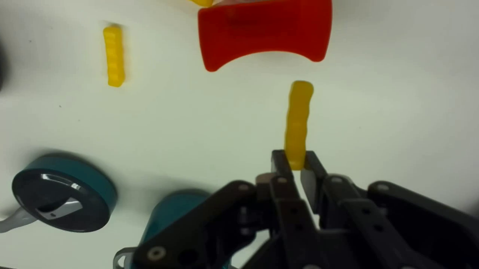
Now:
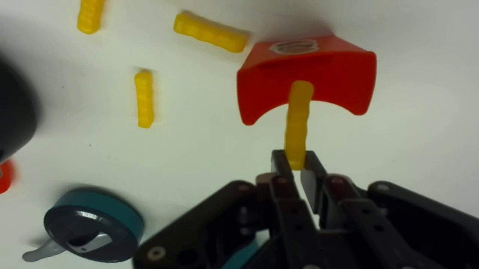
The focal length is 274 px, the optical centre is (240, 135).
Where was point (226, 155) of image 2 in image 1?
[199, 119]
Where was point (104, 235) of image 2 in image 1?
[76, 202]
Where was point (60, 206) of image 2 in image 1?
[29, 170]
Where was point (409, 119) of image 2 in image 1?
[374, 84]
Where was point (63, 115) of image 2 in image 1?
[31, 72]
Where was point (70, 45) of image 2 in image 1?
out of view
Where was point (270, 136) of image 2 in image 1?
[241, 100]
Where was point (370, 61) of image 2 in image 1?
[326, 6]
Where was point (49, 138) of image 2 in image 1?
[17, 98]
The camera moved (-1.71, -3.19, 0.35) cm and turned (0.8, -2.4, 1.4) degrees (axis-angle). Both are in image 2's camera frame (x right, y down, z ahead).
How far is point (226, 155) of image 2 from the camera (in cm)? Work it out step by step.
In image 1: (199, 119)
Lens distortion: small
Without the rotation = (199, 119) rotated by (-0.8, 2.4, -1.4) degrees = (210, 124)
Disparity in y = 124 - 155 = -31 px
Pixels from centre = 124 - 135 = -11 px
Depth = (focal length × move down - pixels from centre × move ahead) / disparity = (274 × (-3.19) - (-11) × 0.35) / (-31) = (-874.06 - (-3.85)) / (-31) = -870.21 / (-31) = 28.1 cm
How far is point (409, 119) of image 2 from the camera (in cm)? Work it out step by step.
In image 1: (374, 84)
Lens distortion: small
Without the rotation = (374, 84) rotated by (-0.8, 2.4, -1.4) degrees = (387, 83)
Disparity in y = 83 - 119 = -36 px
Pixels from centre = 83 - 135 = -52 px
Depth = (focal length × move down - pixels from centre × move ahead) / disparity = (274 × (-3.19) - (-52) × 0.35) / (-36) = (-874.06 - (-18.2)) / (-36) = -855.86 / (-36) = 23.8 cm
